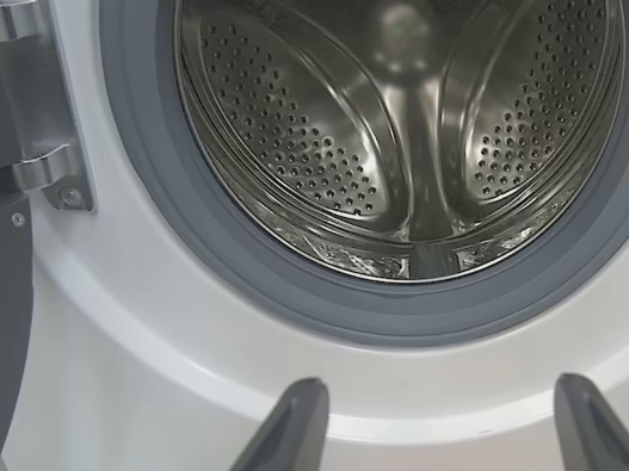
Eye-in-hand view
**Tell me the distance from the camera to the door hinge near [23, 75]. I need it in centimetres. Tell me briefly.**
Depth: 36.3 cm.

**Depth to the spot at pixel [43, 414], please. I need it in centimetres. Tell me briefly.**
48.4 cm, roughly.

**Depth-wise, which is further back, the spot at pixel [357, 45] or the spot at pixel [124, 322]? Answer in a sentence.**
The spot at pixel [357, 45] sits farther back.

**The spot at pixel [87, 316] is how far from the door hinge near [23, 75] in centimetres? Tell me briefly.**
Somewhere around 16.0 cm.

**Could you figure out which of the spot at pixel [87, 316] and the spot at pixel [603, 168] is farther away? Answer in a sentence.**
The spot at pixel [87, 316] is the farther one.

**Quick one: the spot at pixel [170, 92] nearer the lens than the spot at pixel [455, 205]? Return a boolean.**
true

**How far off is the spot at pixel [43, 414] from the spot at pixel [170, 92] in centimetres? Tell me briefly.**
~27.1 cm

